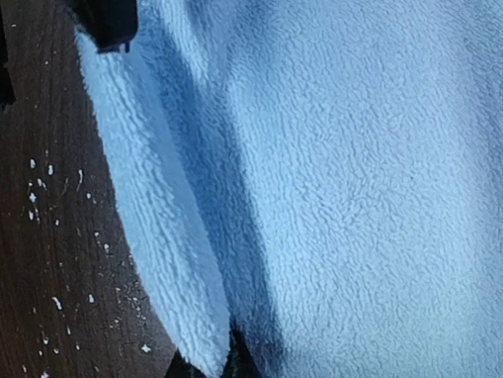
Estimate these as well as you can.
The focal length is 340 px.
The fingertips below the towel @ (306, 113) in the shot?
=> yes
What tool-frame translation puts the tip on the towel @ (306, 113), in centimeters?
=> right: 2.5, up: 6.5 and forward: 2.3
